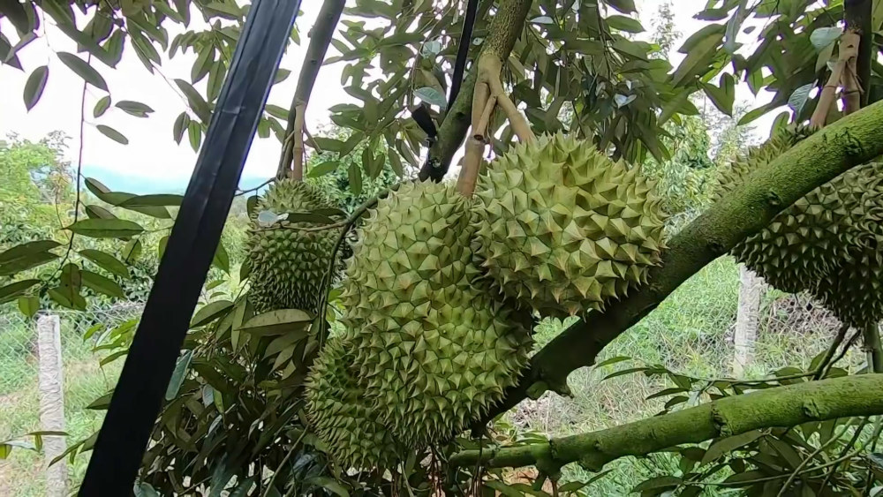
Prompt: Guess the length of the green leaf @ [106, 228].
Response: 10.4 cm

Prompt: Which of the durian fruit @ [426, 317] or the green leaf @ [106, 228] is the shorter distance from the camera?
Response: the durian fruit

Prompt: how long is the durian fruit @ [426, 317] actually, not in the image
Response: 29.5 cm

Prompt: 30 cm wide hole, the durian fruit @ [426, 317] pass or not
Response: yes

Prompt: Give the true size of the cluster of durian fruit @ [454, 289] along its longest axis.
Response: 44.8 cm

Prompt: How far are the durian fruit @ [426, 317] and the cluster of durian fruit @ [454, 289] from each other?
Response: 4.9 cm

